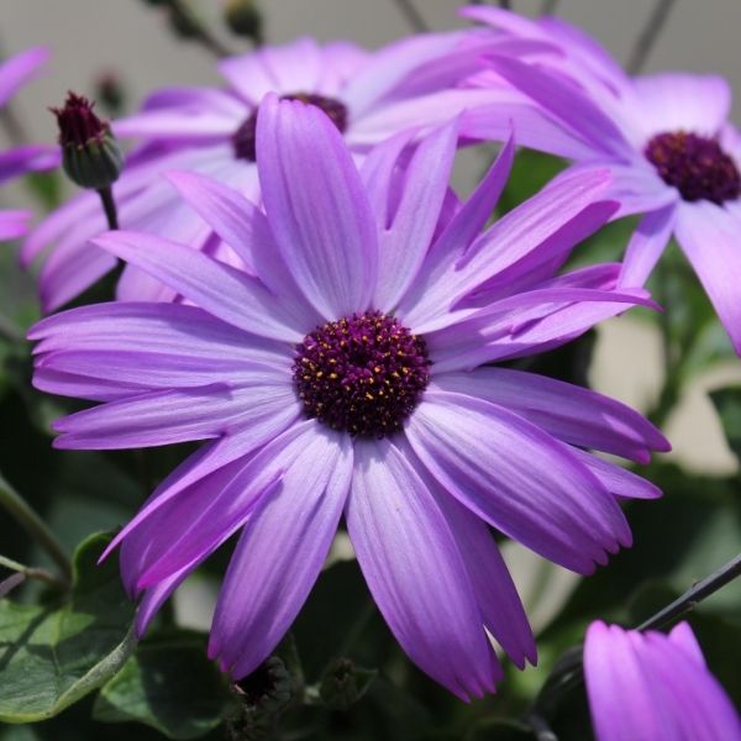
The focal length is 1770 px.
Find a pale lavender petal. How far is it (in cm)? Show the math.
Pixel: (416, 571)
Edges: (360, 442), (473, 694)
Span in pixels = √((473 − 360)² + (694 − 442)²) = 276 px
Real span ≈ 2.5 cm
Depth = focal length × real span / span in pixels = 1770 × 2.5 / 276 = 16.0 cm
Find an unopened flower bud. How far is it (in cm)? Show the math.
Pixel: (87, 145)
Edges: (68, 94), (104, 187)
Span in pixels = √((104 − 68)² + (187 − 94)²) = 100 px
Real span ≈ 1.0 cm
Depth = focal length × real span / span in pixels = 1770 × 1.0 / 100 = 17.7 cm
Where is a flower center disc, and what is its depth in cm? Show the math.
Pixel: (362, 374)
Edges: (294, 379), (429, 367)
Span in pixels = √((429 − 294)² + (379 − 367)²) = 136 px
Real span ≈ 1.4 cm
Depth = focal length × real span / span in pixels = 1770 × 1.4 / 136 = 18.2 cm
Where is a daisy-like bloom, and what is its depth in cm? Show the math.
Pixel: (357, 392)
Edges: (41, 322), (653, 490)
Span in pixels = √((653 − 41)² + (490 − 322)²) = 635 px
Real span ≈ 6.1 cm
Depth = focal length × real span / span in pixels = 1770 × 6.1 / 635 = 17.0 cm
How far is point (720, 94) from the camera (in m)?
0.23
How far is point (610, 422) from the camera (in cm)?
16.6
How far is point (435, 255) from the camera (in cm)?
17.9
